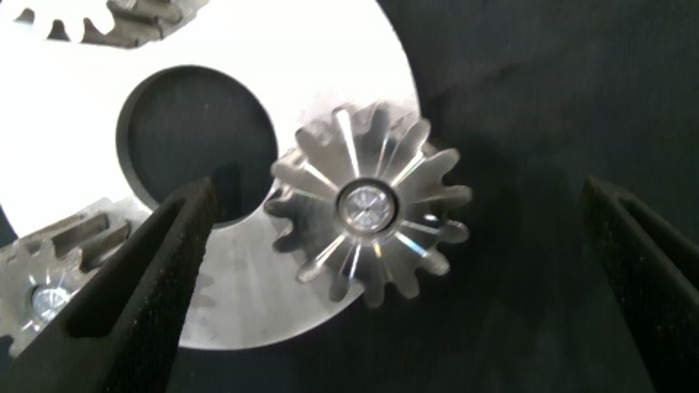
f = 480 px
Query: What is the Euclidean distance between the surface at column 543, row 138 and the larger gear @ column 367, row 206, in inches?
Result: 2.6
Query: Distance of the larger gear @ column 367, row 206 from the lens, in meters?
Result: 0.113
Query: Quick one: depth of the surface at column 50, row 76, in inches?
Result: 5.5
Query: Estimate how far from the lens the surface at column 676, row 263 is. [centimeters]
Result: 9.4
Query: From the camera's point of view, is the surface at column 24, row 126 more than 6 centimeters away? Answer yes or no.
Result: yes
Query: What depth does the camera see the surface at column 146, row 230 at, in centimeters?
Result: 10.0
